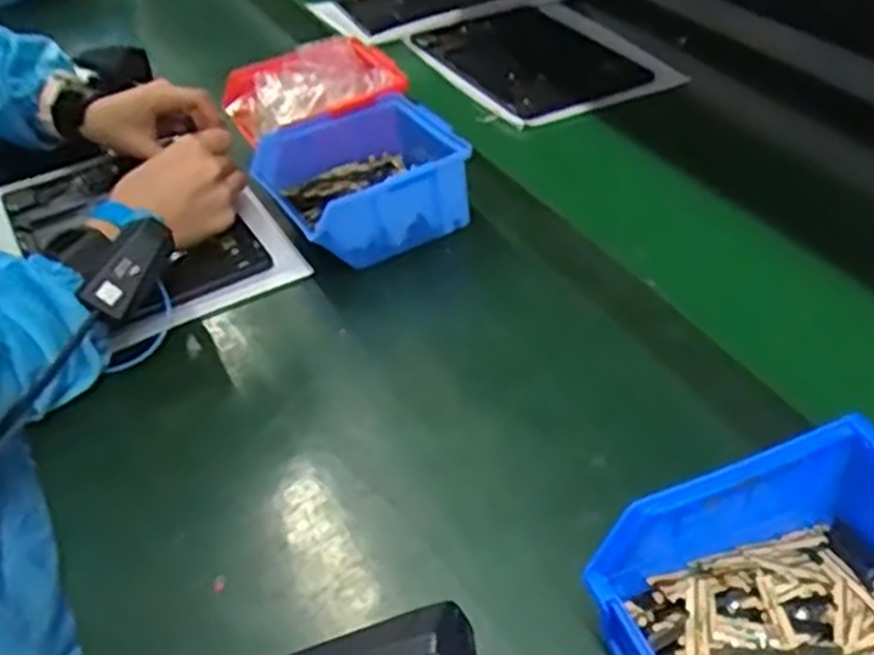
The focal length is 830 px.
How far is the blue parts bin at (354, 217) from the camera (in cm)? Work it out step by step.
Endpoints: (284, 211), (472, 149)
True size ≈ 15.0 cm
Size in the image = √((472 - 284)² + (211 - 149)²) = 198 px
Depth = focal length · true size / size in the image = 830 · 15.0 / 198 = 62.9 cm
